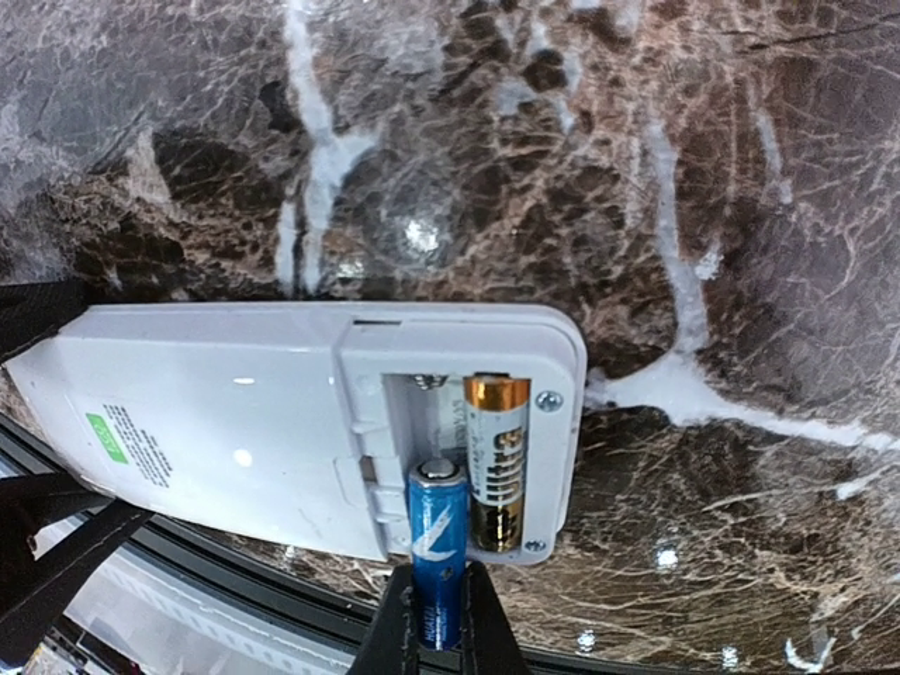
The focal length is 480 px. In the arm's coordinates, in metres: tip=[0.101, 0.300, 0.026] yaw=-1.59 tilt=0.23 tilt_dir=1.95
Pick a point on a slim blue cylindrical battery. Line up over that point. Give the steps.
Slim blue cylindrical battery: at (439, 542)
Where the gripper would land: (438, 582)
Gap right in the image ≈ 0.001 m
Gap up in the image ≈ 0.021 m
Image right, in the arm's axes = (cos(yaw), sin(yaw)) = (cos(-1.59), sin(-1.59)) = (-0.019, -1.000)
Image up, in the arm's axes = (-sin(yaw), cos(yaw)) = (1.000, -0.019)
Move = gap right × image right + gap up × image up = 0.001 × (-0.019, -1.000) + 0.021 × (1.000, -0.019) = (0.021, -0.001) m
Target = tip + move = (0.101, 0.300) + (0.021, -0.001) = (0.122, 0.299) m
Length of the move = √(0.021² + (-0.001)²) = 0.021 m
Already lined up (within 0.02 m)? 0.021 ≥ 0.02, so no
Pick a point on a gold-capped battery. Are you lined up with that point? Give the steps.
Gold-capped battery: at (494, 464)
Where the gripper would land: (438, 582)
Gap right in the image ≈ 0.009 m
Gap up in the image ≈ 0.037 m
Image right, in the arm's axes = (cos(yaw), sin(yaw)) = (cos(-1.59), sin(-1.59)) = (-0.019, -1.000)
Image up, in the arm's axes = (-sin(yaw), cos(yaw)) = (1.000, -0.019)
Move = gap right × image right + gap up × image up = 0.009 × (-0.019, -1.000) + 0.037 × (1.000, -0.019) = (0.037, -0.010) m
Target = tip + move = (0.101, 0.300) + (0.037, -0.010) = (0.138, 0.290) m
Length of the move = √(0.037² + (-0.010)²) = 0.038 m
Lined up (within 0.02 m)? 0.038 ≥ 0.02, so no
